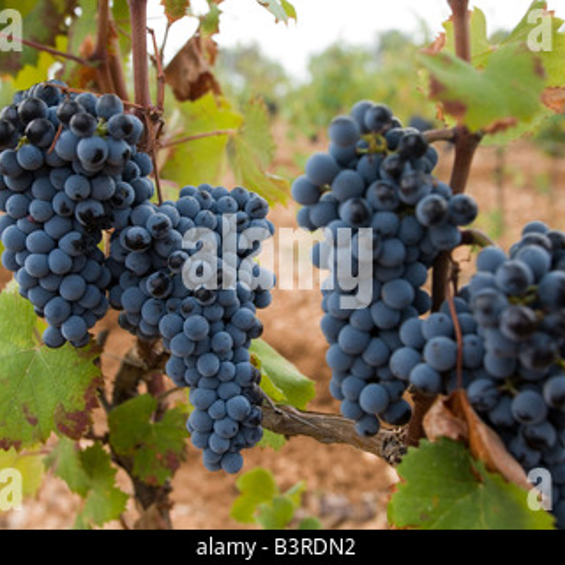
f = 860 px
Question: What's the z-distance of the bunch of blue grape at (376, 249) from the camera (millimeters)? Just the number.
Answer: 384

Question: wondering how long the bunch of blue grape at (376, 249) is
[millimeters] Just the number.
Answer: 149

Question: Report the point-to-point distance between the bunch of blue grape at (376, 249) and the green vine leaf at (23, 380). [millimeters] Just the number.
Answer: 248

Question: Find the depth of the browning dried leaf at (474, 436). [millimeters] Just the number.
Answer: 369

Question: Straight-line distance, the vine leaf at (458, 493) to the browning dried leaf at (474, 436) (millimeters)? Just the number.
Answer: 33

